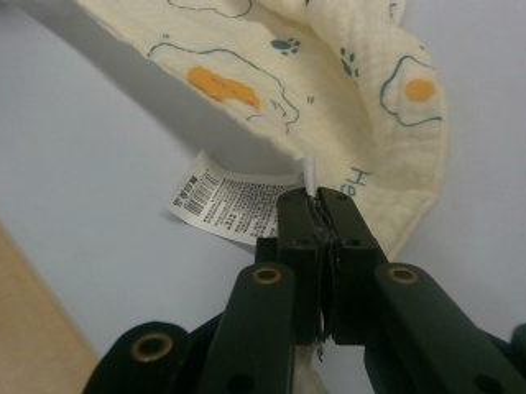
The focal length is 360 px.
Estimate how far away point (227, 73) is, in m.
0.167
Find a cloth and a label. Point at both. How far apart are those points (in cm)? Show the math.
Cloth: pixel (360, 84), depth ≈ 15.2 cm
Label: pixel (232, 201), depth ≈ 14.8 cm
Gap in the image plane ≈ 7.3 cm
Depth gap = 15.2 − 14.8 = 0.4 cm
Straight-line distance = √(gap in the image plane² + depth gap²) = √(7.3² + 0.4²) = 7.3 cm
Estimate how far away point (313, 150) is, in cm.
14.7
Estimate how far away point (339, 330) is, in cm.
7.7
